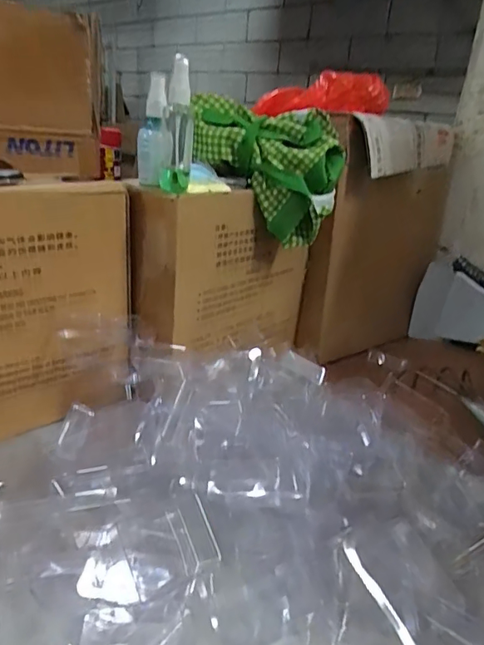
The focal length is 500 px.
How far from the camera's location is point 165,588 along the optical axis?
40.0 cm

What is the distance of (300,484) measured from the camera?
1.508ft

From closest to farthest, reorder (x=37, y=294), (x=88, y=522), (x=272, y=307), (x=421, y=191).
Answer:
(x=88, y=522) < (x=37, y=294) < (x=272, y=307) < (x=421, y=191)

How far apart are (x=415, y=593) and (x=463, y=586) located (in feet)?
0.155

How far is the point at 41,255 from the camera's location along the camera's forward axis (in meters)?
0.531

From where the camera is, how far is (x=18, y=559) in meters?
0.414

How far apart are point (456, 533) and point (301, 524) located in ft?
0.513

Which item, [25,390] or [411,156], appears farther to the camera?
[411,156]

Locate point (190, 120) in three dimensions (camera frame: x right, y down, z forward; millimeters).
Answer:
(-59, -230, 574)

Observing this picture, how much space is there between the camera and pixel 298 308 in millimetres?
830

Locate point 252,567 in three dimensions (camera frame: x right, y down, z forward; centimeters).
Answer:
(0.9, 20.6, 42.2)

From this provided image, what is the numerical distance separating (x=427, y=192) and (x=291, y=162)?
38.1cm

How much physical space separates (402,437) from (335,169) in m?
0.333

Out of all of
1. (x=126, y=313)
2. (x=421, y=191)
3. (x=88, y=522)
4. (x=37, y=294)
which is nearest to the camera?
(x=88, y=522)

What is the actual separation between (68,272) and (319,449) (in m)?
0.328

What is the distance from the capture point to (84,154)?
0.761 m

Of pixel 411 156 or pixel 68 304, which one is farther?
pixel 411 156

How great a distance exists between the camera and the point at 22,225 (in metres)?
0.498

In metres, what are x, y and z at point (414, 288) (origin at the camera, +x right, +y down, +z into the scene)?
(0.330, -0.066, 0.963)

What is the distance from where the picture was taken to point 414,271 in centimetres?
94.9

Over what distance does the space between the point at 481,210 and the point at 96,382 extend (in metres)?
0.760

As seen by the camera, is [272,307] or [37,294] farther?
[272,307]

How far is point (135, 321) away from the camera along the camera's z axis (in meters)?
0.626
